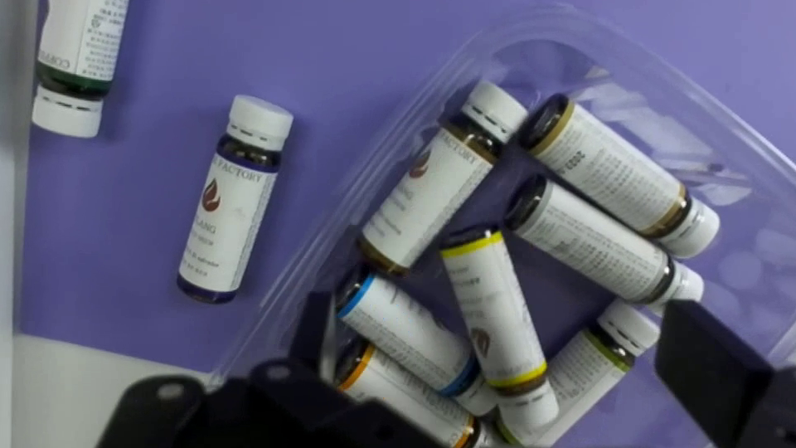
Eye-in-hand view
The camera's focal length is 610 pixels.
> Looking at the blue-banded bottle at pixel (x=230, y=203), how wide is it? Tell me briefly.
Best guess: 2.3 centimetres.
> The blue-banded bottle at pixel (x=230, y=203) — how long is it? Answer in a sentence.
It comes to about 7.9 centimetres.
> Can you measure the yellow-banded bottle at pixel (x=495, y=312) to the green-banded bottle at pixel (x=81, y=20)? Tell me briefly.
Estimated: 17.3 centimetres.
